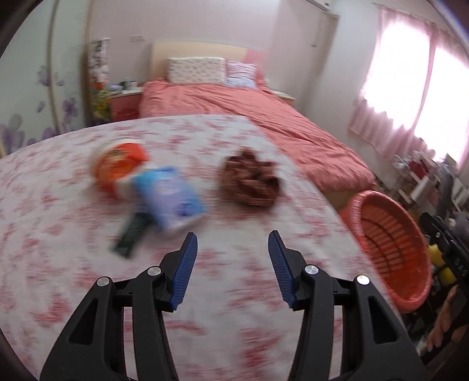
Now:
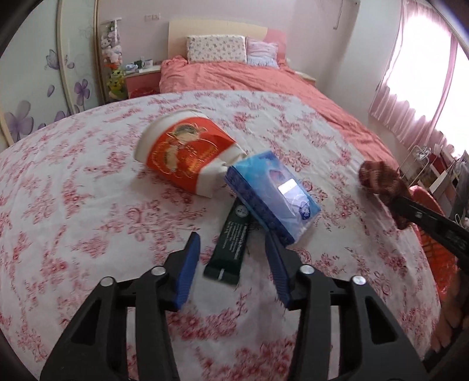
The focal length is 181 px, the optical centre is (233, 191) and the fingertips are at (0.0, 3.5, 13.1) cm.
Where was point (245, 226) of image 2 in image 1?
[144, 221]
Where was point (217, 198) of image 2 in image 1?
[136, 202]
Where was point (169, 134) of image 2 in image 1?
[108, 156]
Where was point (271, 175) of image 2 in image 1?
[157, 183]
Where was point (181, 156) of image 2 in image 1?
[112, 172]
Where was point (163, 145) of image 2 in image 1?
[103, 163]
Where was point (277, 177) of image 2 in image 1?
[165, 185]
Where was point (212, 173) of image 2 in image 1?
[126, 183]
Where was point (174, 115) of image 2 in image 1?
[114, 141]
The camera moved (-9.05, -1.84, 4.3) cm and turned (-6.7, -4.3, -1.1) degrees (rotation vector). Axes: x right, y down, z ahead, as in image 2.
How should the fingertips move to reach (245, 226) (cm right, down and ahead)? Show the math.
In image 1: (144, 221)
Lens distortion: too large to triangulate
Depth ≈ 13.5 cm
Right of the camera = (x − centre x) × depth ÷ focal length = (245 − 233) × 13.5 ÷ 181 = 0.9 cm
Down from the camera = (y − centre y) × depth ÷ focal length = (226 − 191) × 13.5 ÷ 181 = 2.6 cm
From the fingertips = (right, down, depth) − fingertips = (0.9, 2.6, 13.5) − (0.0, 3.5, 13.1) = (0.9, -0.9, 0.4) cm
Between the fingers? maybe
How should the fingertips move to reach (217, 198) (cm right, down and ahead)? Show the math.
In image 1: (136, 202)
Lens distortion: too large to triangulate
Depth ≈ 16.1 cm
Right of the camera = (x − centre x) × depth ÷ focal length = (217 − 233) × 16.1 ÷ 181 = -1.4 cm
Down from the camera = (y − centre y) × depth ÷ focal length = (198 − 191) × 16.1 ÷ 181 = 0.6 cm
From the fingertips = (right, down, depth) − fingertips = (-1.4, 0.6, 16.1) − (0.0, 3.5, 13.1) = (-1.4, -2.9, 3.0) cm
Between the fingers? no
